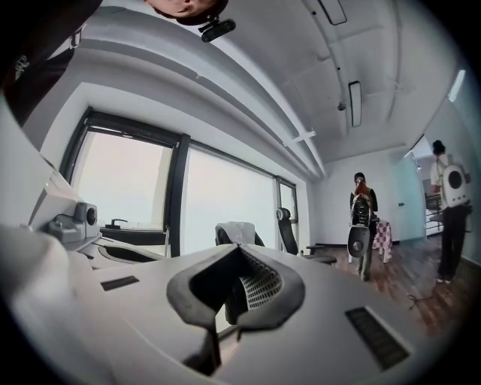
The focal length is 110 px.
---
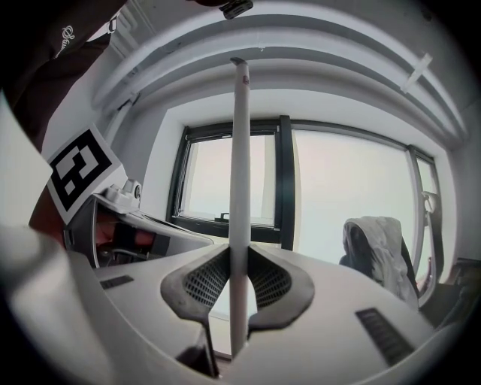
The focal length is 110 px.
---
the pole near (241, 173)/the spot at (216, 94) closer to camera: pole near (241, 173)
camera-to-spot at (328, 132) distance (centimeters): 78
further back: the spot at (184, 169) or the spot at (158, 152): spot at (184, 169)
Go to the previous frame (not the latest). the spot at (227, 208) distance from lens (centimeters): 126
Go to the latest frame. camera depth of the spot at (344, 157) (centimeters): 72
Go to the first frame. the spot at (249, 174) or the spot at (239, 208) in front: spot at (239, 208)
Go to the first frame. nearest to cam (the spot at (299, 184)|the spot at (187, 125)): spot at (187, 125)
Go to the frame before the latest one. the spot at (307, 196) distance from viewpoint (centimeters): 234
